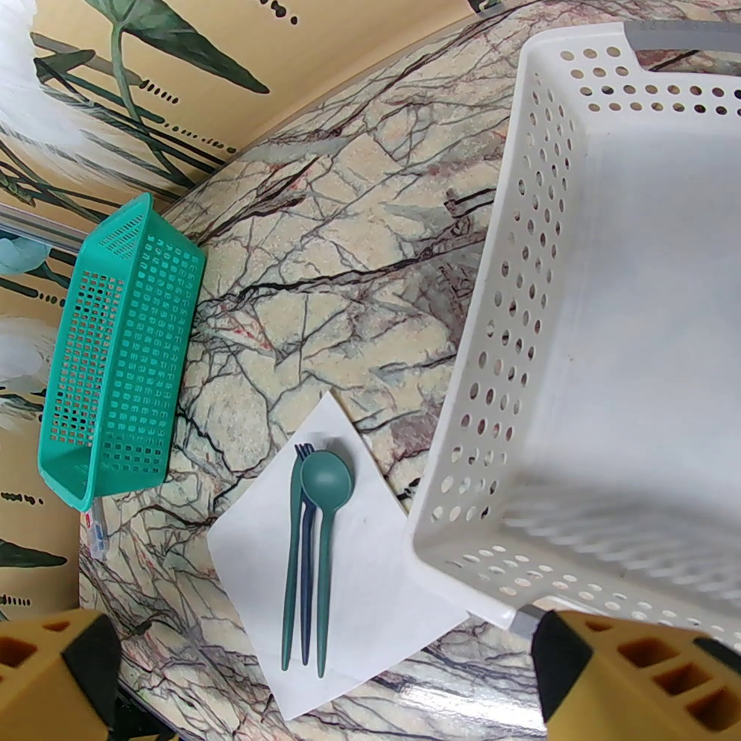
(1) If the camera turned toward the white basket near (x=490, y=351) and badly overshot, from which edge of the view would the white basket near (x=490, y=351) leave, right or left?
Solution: Left.
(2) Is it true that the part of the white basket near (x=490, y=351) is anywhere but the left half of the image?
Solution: Yes.
